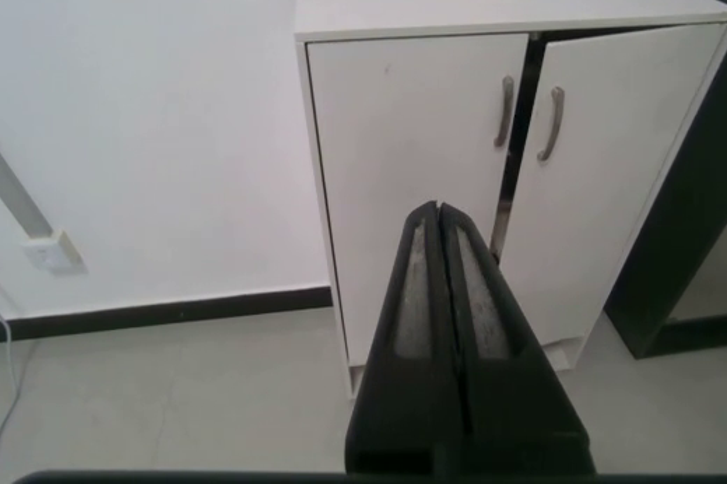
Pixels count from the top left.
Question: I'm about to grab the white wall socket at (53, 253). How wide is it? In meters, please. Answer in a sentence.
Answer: The true width of the white wall socket at (53, 253) is 0.083 m.

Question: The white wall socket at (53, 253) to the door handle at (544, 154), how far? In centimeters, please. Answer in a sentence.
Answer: The white wall socket at (53, 253) and the door handle at (544, 154) are 87.1 cm apart.

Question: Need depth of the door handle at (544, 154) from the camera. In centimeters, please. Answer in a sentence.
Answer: Measured from the camera, the door handle at (544, 154) is 55.9 cm away.

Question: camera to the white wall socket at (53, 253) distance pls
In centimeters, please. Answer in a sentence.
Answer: Looking through the camera, the white wall socket at (53, 253) is about 83.9 cm away.

